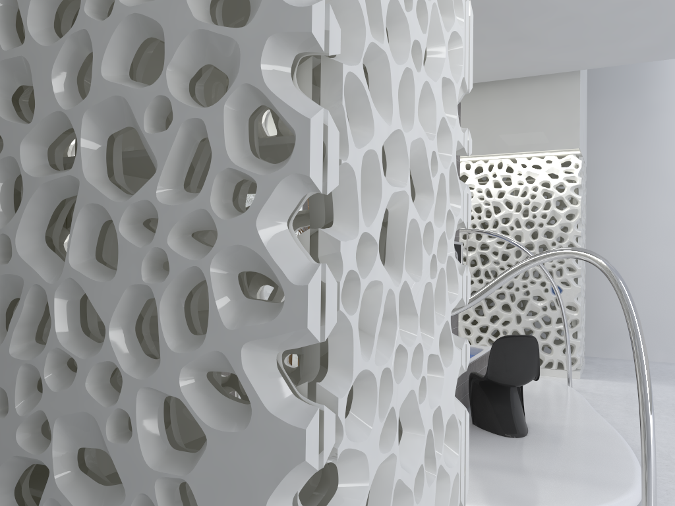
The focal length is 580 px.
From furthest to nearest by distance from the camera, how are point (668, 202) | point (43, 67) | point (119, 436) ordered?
1. point (668, 202)
2. point (43, 67)
3. point (119, 436)

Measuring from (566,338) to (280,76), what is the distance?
699 cm

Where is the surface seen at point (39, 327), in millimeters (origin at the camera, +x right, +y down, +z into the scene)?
(-765, 192, 1502)

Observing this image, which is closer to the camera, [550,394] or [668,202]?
[550,394]

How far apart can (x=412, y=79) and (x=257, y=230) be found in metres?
0.73

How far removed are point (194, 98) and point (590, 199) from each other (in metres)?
9.95

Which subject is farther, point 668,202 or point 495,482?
point 668,202

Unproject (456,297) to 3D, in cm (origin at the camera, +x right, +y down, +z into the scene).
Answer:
(41, 15, 200)

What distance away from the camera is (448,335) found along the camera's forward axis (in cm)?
193

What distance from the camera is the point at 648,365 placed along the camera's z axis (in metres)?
2.65

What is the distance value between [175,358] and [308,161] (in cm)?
48

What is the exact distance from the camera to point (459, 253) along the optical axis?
5033 millimetres

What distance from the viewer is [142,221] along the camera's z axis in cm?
129

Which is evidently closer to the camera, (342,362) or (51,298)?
(342,362)

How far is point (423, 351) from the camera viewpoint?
1.66m

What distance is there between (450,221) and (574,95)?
673 cm

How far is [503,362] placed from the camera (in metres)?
4.77

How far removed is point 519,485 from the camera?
3731 millimetres

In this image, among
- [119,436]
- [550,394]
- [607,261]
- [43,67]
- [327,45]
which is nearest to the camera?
[327,45]

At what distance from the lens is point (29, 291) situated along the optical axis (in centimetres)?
138

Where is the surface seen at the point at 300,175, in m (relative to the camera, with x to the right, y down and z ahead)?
(-0.07, -0.14, 1.07)

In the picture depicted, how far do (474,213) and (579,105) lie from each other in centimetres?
205

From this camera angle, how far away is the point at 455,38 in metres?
2.02
